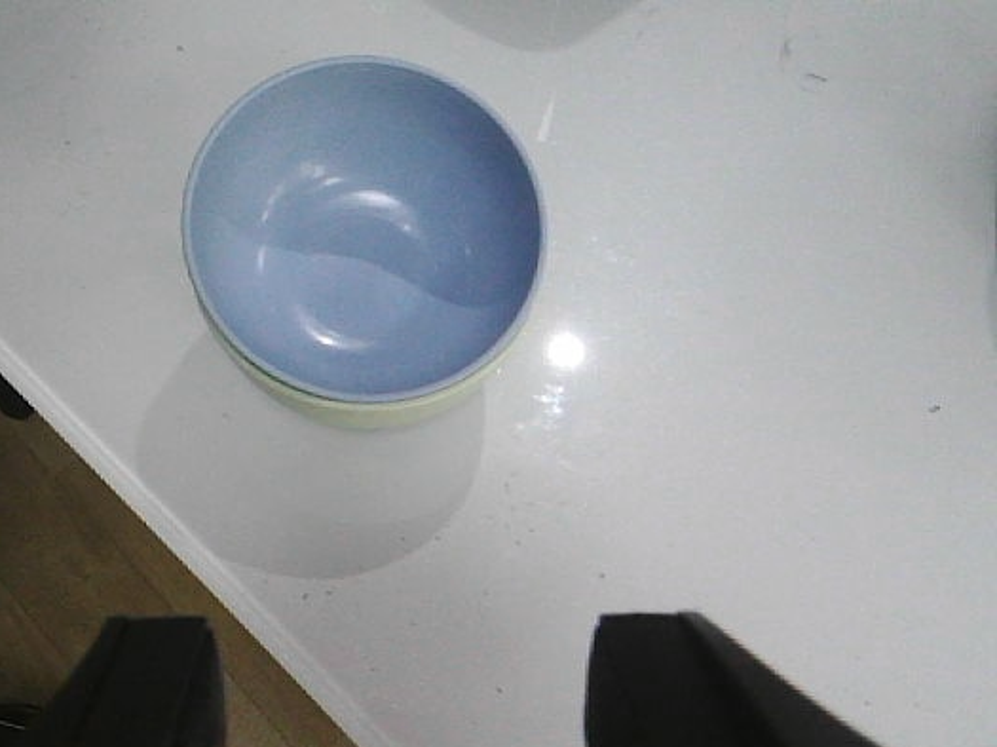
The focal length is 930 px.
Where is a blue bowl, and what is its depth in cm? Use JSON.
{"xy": [361, 213], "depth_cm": 39.6}
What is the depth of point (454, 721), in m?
0.34
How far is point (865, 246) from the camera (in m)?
0.44
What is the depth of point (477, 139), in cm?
36.2
